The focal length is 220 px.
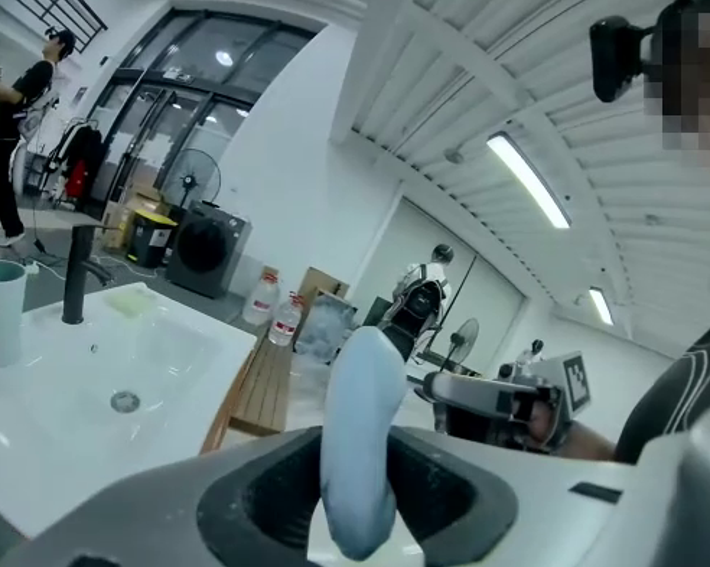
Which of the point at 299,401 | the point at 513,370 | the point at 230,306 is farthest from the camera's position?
the point at 230,306

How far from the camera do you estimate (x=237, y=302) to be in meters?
2.457

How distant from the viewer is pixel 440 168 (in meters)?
2.779

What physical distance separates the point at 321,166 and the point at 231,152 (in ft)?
4.106

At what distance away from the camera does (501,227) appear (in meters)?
3.192

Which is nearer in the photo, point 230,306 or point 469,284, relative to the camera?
point 230,306

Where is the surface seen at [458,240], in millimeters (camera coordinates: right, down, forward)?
(1796, -796, 3664)

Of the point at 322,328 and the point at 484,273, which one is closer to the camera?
the point at 322,328

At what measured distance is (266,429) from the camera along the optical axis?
1.061 metres

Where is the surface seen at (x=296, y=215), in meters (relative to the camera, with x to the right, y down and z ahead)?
(-0.788, -0.940, 2.928)

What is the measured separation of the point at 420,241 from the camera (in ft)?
11.480

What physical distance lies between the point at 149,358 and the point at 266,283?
2063 millimetres

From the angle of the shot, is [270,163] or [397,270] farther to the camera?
[397,270]

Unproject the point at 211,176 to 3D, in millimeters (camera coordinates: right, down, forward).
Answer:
(-1974, -1563, 2660)

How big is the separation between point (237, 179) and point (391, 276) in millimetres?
2630

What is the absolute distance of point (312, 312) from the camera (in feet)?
8.329

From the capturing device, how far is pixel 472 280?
3.819 metres

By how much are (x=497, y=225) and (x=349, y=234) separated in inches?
94.49

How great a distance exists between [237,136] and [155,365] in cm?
341.9

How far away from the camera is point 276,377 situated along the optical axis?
1658mm

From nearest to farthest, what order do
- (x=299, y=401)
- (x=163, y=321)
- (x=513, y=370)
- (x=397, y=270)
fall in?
1. (x=513, y=370)
2. (x=163, y=321)
3. (x=299, y=401)
4. (x=397, y=270)

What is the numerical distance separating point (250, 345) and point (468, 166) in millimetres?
2986

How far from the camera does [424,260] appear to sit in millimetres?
3548
